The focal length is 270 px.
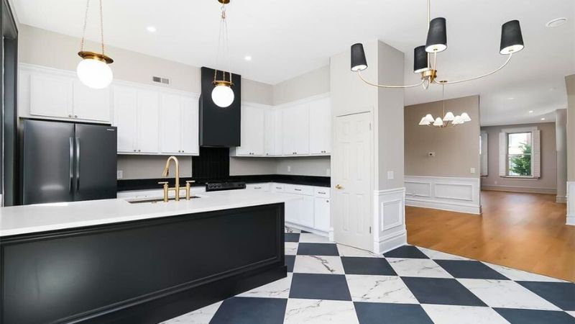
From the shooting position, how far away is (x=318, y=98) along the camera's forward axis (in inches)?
185

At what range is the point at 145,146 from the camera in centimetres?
412

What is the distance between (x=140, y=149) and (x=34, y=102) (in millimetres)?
1285

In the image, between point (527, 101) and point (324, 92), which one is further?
point (527, 101)

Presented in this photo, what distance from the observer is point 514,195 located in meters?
9.71

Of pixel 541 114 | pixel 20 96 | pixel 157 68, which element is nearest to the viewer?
pixel 20 96

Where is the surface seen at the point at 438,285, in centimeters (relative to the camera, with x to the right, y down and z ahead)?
(152, 124, 272)

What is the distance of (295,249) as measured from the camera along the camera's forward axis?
382 centimetres

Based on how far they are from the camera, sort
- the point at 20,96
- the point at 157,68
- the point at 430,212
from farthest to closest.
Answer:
the point at 430,212 > the point at 157,68 > the point at 20,96

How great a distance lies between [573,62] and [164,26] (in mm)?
6280

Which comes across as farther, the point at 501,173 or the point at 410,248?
the point at 501,173

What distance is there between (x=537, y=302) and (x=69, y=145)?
5028 millimetres

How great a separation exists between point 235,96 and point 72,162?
2.71 meters

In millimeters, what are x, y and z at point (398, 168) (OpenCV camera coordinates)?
(1631, 100, 3967)

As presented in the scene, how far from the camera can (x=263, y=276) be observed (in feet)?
8.95

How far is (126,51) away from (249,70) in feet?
6.35

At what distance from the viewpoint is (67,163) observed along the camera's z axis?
3.16m

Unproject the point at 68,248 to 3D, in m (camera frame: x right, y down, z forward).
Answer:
(-1.44, 0.57, 1.78)

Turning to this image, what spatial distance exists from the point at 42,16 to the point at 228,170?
10.9 ft

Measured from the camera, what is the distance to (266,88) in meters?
5.71

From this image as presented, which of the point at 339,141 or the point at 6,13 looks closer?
the point at 6,13

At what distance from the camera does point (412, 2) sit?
2.81m

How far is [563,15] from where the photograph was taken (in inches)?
119
